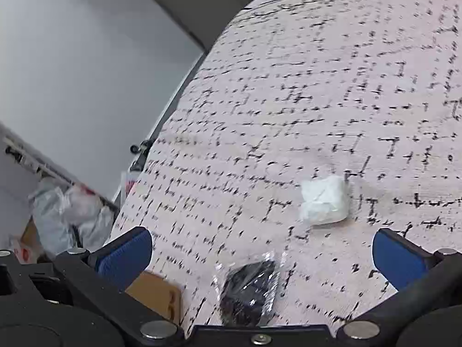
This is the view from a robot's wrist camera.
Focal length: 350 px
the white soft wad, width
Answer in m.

Around 0.042 m, I'd say.

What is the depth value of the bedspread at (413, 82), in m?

I'd estimate 0.326 m.

